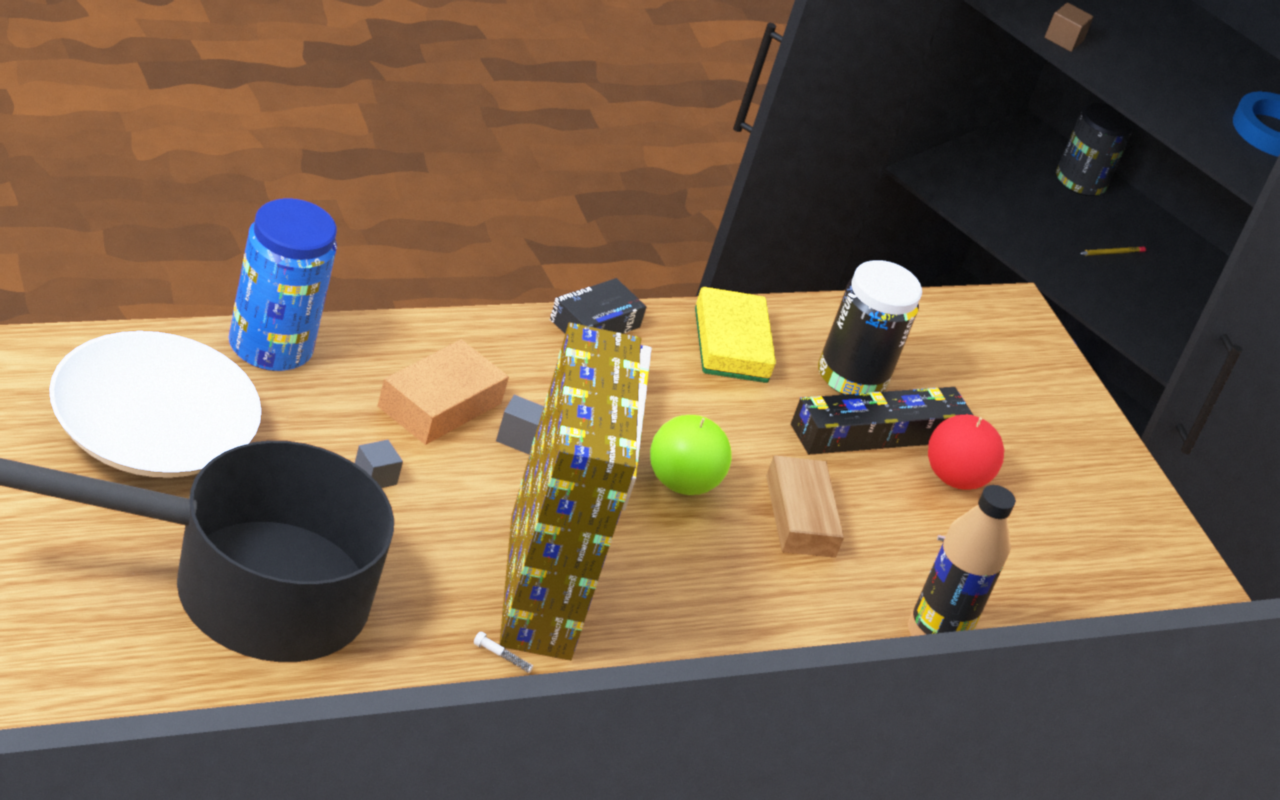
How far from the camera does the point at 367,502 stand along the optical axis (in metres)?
2.299

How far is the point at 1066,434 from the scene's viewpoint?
273.3cm

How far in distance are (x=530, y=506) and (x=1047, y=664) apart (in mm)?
480

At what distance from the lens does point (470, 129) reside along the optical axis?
4.008 meters

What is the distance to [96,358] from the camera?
2.419 m

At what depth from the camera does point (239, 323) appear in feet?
8.148

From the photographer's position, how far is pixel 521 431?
2493 mm

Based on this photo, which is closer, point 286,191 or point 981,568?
point 981,568

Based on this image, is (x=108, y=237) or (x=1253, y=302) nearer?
(x=1253, y=302)

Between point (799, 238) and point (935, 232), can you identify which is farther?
point (935, 232)

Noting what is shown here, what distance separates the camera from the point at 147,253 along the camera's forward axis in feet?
11.830

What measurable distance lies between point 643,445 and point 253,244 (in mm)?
414

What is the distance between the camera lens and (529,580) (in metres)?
2.258

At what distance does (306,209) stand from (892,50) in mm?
1179

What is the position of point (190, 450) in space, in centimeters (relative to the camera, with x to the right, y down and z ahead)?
(-39.7, 4.5, 239.3)

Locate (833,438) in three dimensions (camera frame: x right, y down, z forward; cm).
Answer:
(18.6, 3.7, 260.3)

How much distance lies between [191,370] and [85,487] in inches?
11.51
